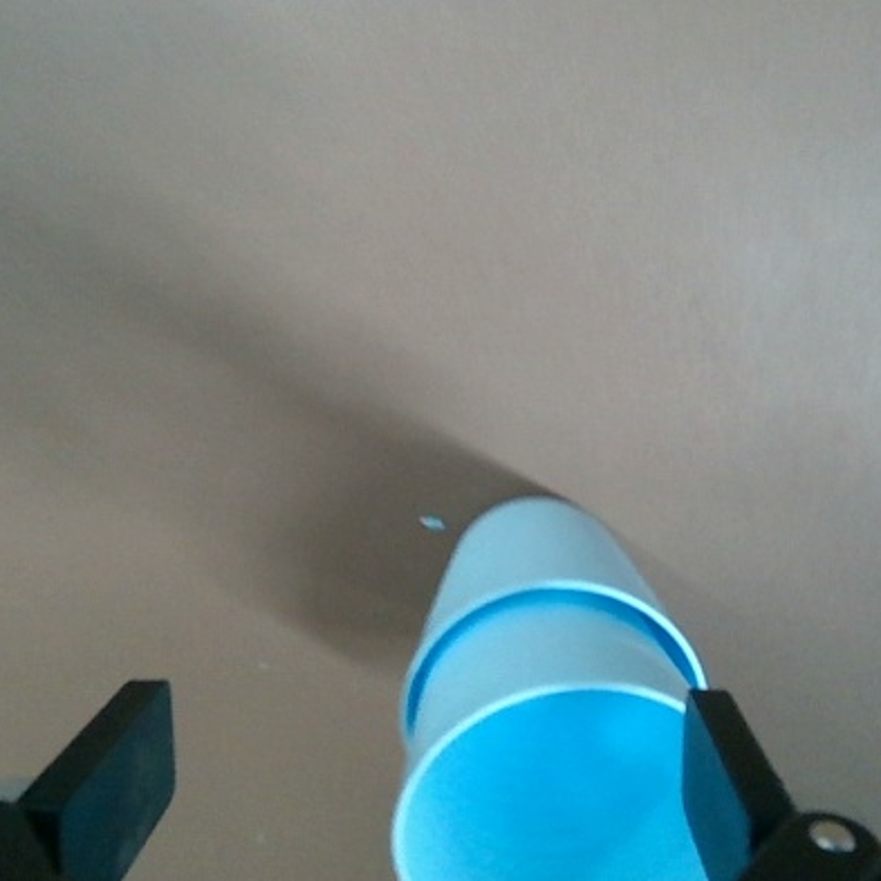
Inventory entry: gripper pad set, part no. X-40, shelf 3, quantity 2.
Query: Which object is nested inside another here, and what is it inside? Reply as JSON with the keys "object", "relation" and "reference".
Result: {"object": "blue cup", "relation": "inside", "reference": "another blue cup"}
Query: Compute the displacement from the fingertips to the cup at (548, 803) in the end-effector frame. In inches, please. Return JSON. Count left and up and forward as positive.
Result: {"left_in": -1.0, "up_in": -1.3, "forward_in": 1.3}
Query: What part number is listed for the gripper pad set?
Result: The part number listed is X-40.
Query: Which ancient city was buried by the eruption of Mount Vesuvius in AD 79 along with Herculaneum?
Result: Pompeii was buried along with Herculaneum.
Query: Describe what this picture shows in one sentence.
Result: Two light blue cups, one tucked into the other, sit on a plain brownish-grey surface between the dark jaws of a gripper.
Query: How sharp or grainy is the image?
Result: The image is somewhat soft and grainy.
